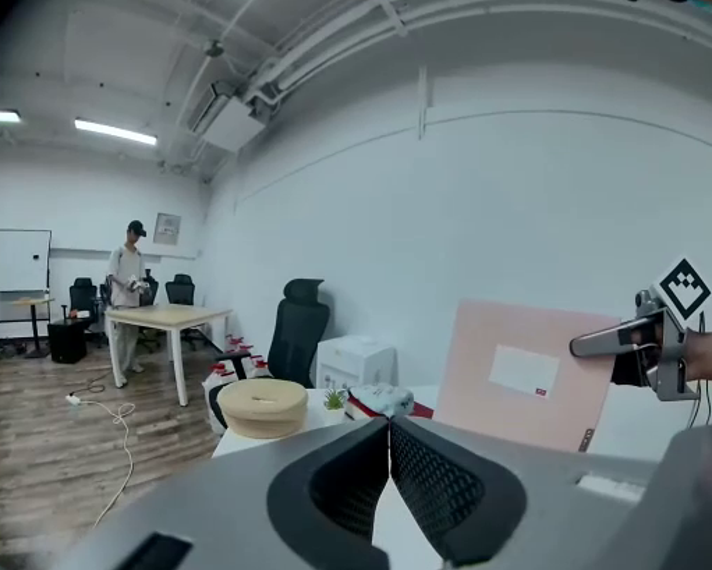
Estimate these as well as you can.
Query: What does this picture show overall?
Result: A gripper's-eye view of a room with white walls, where another gripper holds up a flat rectangular item near a white table and a person stands at a table in the background.
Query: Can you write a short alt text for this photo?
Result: Wide-angle view from a gripper in an office-like room with tables, chairs and a standing person.
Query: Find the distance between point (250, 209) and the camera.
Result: 2.44 m
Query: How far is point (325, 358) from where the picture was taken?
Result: 1.01 m
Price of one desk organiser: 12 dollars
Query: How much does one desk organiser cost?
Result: One desk organiser costs 12 dollars.
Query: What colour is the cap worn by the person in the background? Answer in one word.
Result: Black
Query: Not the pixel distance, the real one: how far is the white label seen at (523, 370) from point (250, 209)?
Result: 2.88 m
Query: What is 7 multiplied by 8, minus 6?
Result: It equals 50
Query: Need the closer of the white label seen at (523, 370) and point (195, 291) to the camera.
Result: the white label seen at (523, 370)
